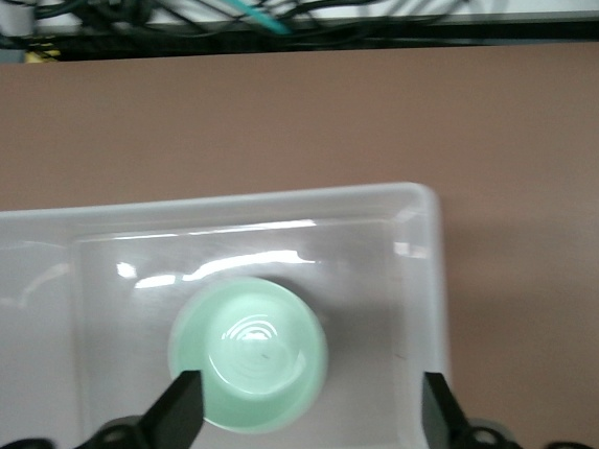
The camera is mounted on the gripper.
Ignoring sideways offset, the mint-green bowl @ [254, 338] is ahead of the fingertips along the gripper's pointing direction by 0.20m.
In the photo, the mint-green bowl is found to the left of the gripper.
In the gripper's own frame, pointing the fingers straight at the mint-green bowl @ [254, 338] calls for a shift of 0.07m left and 0.04m down.
